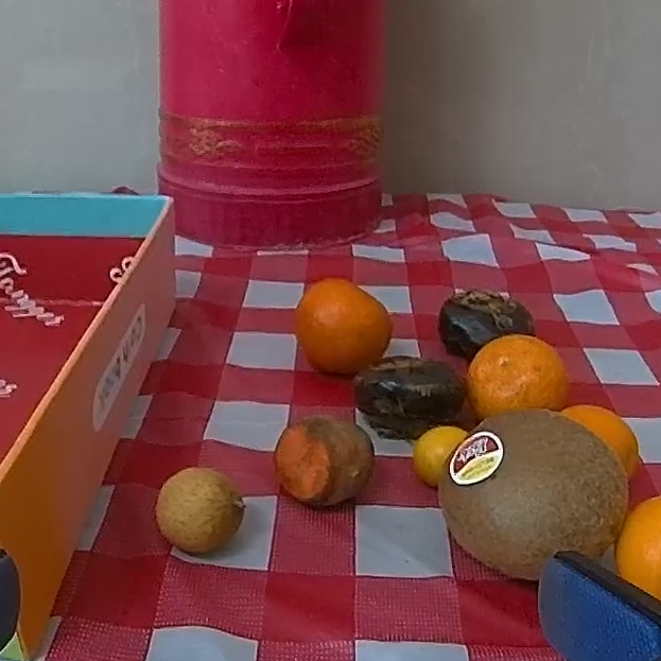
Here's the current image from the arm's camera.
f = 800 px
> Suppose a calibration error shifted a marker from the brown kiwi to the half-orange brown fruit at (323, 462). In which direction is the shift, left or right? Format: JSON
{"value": "left"}
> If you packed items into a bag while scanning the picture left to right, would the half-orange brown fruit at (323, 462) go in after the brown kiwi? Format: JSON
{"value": "no"}
